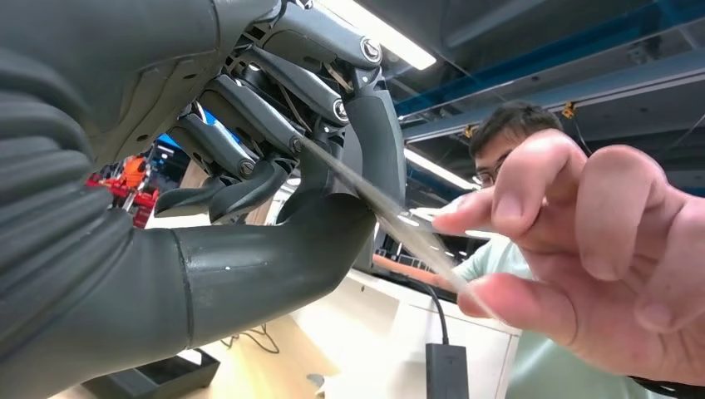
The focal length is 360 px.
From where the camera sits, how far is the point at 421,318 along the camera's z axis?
1.481 ft

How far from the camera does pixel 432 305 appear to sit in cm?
45.9

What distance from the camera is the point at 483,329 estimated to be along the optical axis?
19.51 inches
